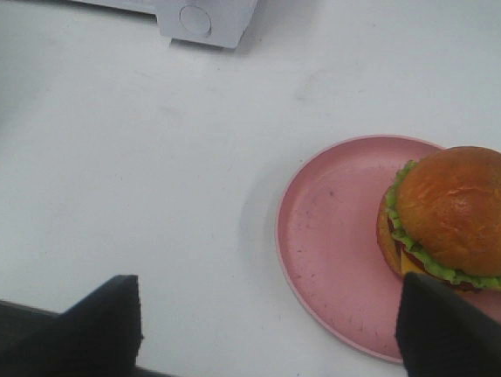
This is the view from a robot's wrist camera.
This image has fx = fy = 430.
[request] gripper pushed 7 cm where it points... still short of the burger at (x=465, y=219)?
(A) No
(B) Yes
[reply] (B) Yes
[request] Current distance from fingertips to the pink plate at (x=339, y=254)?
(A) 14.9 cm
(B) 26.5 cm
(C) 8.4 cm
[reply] (B) 26.5 cm
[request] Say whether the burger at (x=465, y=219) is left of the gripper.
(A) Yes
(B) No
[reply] (B) No
